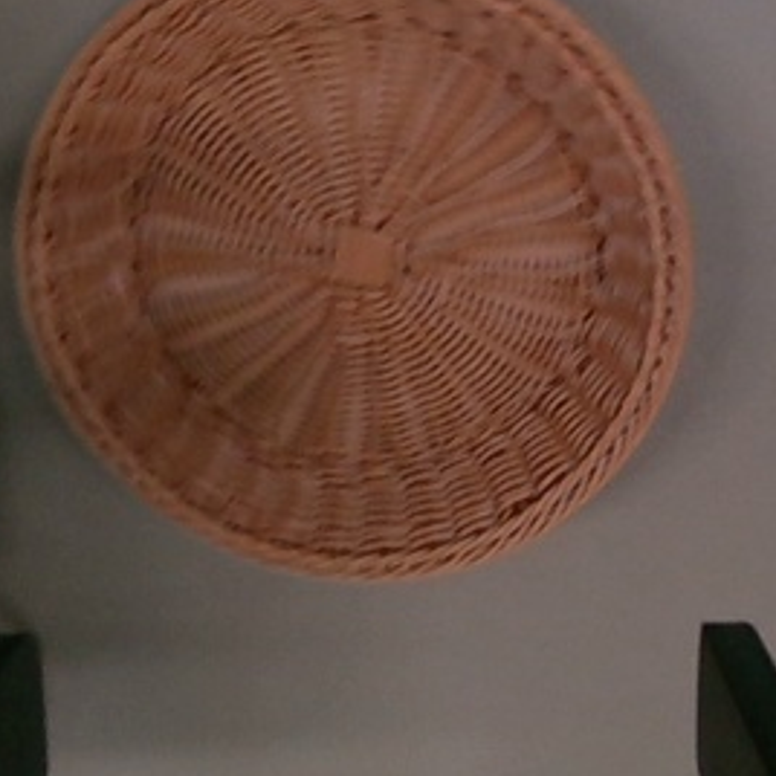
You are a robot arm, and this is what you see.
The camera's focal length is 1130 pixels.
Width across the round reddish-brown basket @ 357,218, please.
29.6 centimetres

